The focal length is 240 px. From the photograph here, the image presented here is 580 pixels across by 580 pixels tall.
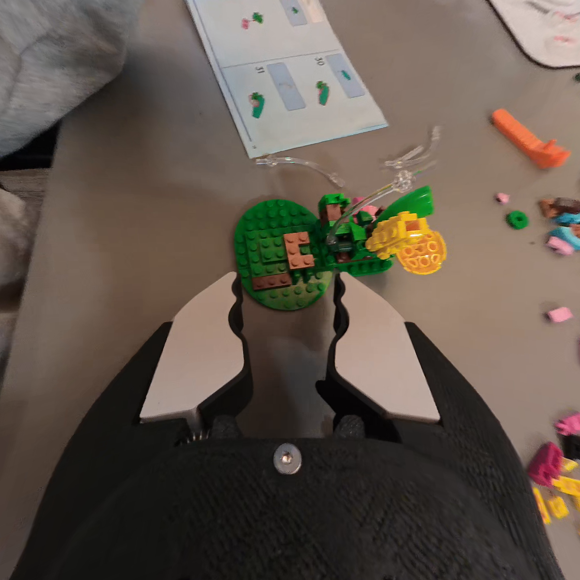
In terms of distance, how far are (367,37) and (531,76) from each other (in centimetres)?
17.5

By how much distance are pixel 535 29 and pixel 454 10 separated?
0.090 m

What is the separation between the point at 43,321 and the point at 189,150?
0.148 m

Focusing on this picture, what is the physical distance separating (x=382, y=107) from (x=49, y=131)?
0.911ft

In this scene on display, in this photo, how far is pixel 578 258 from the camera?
7.62 inches

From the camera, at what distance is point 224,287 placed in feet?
0.367

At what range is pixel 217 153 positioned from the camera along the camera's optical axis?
0.187 metres

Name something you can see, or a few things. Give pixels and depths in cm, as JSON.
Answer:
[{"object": "grey sleeve", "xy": [47, 62], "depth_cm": 15.0}, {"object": "yellow flower", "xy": [401, 238], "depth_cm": 11.9}, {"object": "instruction sheet", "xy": [282, 78], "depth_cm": 21.4}, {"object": "round green plate", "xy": [273, 238], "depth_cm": 16.4}]

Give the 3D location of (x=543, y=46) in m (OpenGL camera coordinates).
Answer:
(0.271, 0.261, -0.260)

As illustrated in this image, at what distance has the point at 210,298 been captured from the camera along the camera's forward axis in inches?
4.09

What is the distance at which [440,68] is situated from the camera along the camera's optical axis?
9.47 inches

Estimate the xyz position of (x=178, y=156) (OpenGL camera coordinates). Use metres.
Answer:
(-0.084, 0.100, -0.183)

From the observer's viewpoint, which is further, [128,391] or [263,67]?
[263,67]

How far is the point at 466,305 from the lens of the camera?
0.173 meters

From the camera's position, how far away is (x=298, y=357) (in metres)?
0.152

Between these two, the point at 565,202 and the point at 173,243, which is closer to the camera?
the point at 173,243

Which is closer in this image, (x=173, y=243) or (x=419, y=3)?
(x=173, y=243)

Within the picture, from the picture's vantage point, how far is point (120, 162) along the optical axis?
17.7 centimetres
